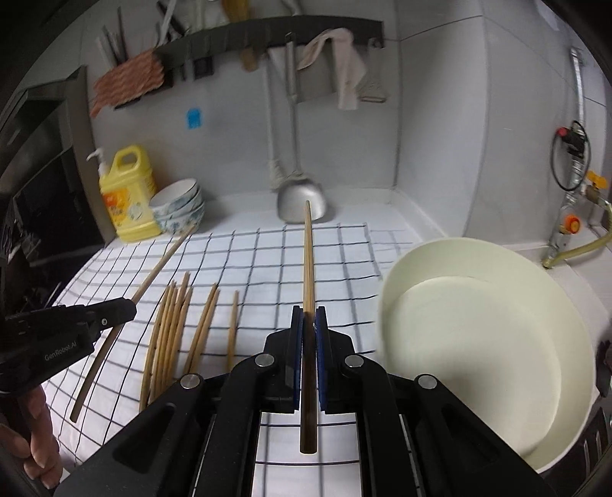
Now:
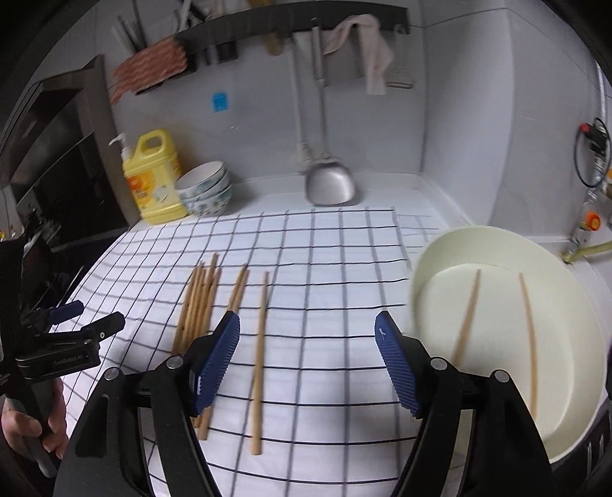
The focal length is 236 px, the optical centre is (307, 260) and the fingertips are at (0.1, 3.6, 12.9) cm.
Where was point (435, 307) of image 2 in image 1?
[409, 323]
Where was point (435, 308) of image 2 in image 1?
[409, 323]
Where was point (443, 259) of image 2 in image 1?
[415, 273]
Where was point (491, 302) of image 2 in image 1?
[469, 314]
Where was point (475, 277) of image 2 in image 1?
[450, 290]
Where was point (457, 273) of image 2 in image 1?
[431, 286]
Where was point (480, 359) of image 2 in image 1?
[458, 372]
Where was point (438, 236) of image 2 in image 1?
[410, 250]
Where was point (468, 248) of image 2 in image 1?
[442, 261]
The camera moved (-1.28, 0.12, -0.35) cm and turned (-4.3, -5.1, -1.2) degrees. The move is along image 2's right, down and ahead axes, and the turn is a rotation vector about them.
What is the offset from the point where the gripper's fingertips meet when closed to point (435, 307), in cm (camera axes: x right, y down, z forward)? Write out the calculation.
Match in image 1: (409, 323)
Lens distortion: too large to triangulate
Depth ≈ 23.4 cm
Right of the camera ≈ 14.5 cm
Down from the camera ≈ 5.3 cm
From the fingertips = (right, down, depth) - fingertips = (14.5, 5.3, 23.4) - (0.1, 3.6, 12.9) = (14.4, 1.7, 10.5) cm
Would closing now pinch that exact spot? no
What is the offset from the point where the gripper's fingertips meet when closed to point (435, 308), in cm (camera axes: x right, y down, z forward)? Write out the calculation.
Match in image 1: (409, 323)
Lens distortion: too large to triangulate
Depth ≈ 23.4 cm
Right of the camera ≈ 14.5 cm
Down from the camera ≈ 5.4 cm
From the fingertips = (right, down, depth) - fingertips = (14.5, 5.4, 23.4) - (0.1, 3.6, 12.9) = (14.4, 1.8, 10.5) cm
Would closing now pinch that exact spot? no
